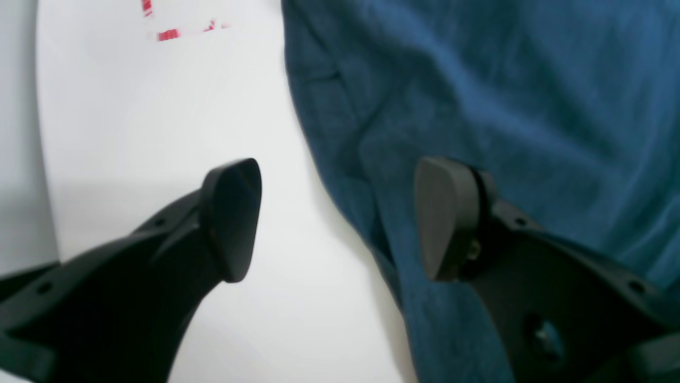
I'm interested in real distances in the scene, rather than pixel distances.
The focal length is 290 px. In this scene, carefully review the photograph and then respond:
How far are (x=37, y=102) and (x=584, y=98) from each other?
51.5 centimetres

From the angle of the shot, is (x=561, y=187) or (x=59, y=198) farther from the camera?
(x=59, y=198)

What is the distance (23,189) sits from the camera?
320 millimetres

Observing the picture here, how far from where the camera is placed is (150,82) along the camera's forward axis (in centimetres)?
27.5

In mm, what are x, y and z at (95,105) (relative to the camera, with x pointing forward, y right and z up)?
(288, -252, 90)

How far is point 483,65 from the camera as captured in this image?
22.1cm

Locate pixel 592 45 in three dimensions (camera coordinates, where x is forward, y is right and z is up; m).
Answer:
(0.206, 0.179, 0.108)

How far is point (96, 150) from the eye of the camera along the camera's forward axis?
291 millimetres

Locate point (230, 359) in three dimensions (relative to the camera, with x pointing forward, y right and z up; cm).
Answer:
(27.7, -11.1, -15.9)

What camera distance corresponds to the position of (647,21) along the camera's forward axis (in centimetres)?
20.0

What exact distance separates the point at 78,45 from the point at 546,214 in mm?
461

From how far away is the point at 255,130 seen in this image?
259mm

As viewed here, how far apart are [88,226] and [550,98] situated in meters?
0.442

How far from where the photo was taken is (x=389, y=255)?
0.805ft

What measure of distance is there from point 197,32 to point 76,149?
0.179 m

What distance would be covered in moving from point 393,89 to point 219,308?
0.255 meters

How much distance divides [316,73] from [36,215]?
13.83 inches

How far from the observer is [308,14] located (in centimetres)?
24.2

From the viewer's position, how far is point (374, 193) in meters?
0.243
